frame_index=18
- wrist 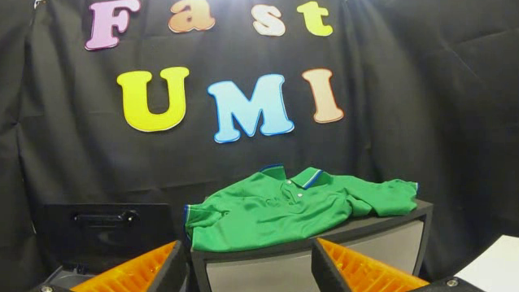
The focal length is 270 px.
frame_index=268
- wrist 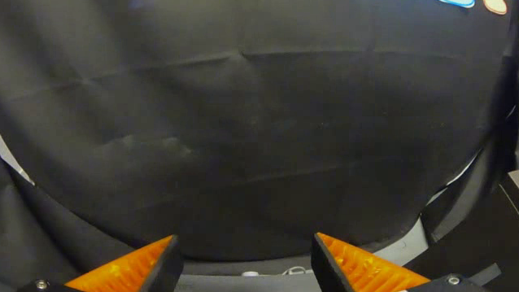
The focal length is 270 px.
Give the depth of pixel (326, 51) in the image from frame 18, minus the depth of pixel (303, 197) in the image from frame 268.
51.6 centimeters.
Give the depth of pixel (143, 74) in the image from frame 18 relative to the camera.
Roughly 107.2 centimeters.
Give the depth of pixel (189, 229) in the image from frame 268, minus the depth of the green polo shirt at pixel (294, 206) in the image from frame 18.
25.5 centimeters.
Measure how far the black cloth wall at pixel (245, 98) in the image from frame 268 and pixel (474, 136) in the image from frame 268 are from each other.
Roughly 86.1 centimeters.
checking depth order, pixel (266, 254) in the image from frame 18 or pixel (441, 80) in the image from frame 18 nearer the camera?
Pixel (266, 254) in the image from frame 18.
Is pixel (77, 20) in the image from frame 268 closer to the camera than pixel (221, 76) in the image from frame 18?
Yes.
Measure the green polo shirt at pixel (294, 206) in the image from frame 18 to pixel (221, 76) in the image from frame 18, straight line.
Roughly 88.8 centimeters.
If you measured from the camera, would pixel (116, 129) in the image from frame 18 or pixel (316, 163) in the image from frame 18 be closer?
Pixel (116, 129) in the image from frame 18.
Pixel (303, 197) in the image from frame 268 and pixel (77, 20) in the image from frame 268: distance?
Roughly 75.1 centimeters.
